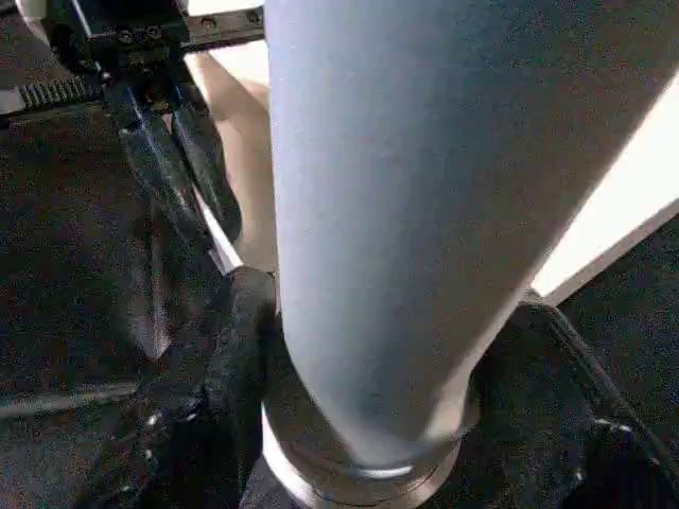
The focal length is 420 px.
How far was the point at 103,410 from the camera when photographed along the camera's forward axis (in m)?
0.177

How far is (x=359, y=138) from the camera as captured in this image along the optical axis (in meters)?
0.045

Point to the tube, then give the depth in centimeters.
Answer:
(403, 212), 4.8 centimeters

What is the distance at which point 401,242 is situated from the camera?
0.167 ft

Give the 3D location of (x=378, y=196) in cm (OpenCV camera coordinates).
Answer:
(0.4, -0.7, 4.8)

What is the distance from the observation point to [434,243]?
1.99 inches

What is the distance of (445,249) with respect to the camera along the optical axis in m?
0.051

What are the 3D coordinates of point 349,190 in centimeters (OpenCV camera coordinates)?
(0.1, -0.8, 4.9)

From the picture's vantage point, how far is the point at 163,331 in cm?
20.3

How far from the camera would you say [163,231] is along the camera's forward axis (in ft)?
0.794

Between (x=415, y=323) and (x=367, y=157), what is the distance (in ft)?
0.086

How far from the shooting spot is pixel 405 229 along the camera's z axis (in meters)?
0.050
